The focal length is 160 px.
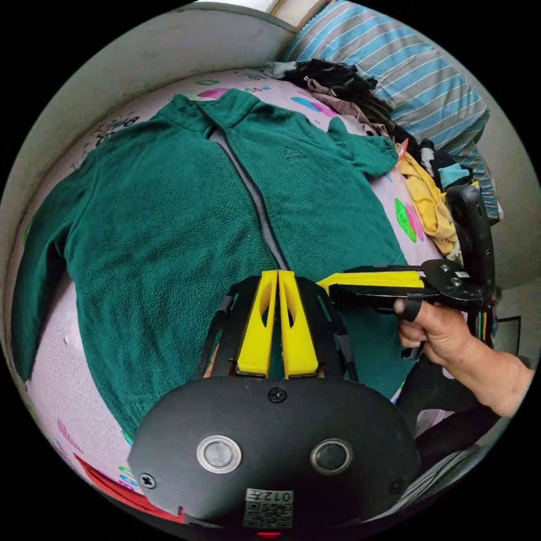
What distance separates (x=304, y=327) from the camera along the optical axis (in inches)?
3.17

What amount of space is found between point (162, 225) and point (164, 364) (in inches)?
5.90

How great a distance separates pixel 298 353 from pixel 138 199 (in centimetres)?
23.7

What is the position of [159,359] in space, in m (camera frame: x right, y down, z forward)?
(-0.113, 0.082, 0.120)

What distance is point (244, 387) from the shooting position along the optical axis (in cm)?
4.9

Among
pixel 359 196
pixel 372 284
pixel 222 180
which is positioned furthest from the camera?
pixel 359 196

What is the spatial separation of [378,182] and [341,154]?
0.582 feet

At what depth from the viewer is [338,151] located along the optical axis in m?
0.277

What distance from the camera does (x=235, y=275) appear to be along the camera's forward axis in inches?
6.58

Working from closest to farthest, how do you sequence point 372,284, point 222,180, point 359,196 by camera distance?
point 372,284 < point 222,180 < point 359,196

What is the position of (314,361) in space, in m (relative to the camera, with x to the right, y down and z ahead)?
(0.019, 0.039, 0.065)

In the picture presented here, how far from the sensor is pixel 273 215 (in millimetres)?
198

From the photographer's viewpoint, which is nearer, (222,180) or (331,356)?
(331,356)

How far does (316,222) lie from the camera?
8.60 inches

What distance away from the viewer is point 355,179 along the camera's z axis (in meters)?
0.267

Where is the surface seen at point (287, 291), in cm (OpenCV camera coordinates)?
(1.0, 1.0, 10.9)

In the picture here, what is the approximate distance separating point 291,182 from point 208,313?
0.218 meters

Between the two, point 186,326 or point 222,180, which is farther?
point 222,180

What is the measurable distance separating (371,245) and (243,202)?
22.0 cm

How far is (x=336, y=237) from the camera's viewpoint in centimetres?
22.3

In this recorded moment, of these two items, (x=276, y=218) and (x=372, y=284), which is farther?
(x=276, y=218)

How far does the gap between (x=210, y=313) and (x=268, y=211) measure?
0.464ft

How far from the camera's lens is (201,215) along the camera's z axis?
0.167 metres
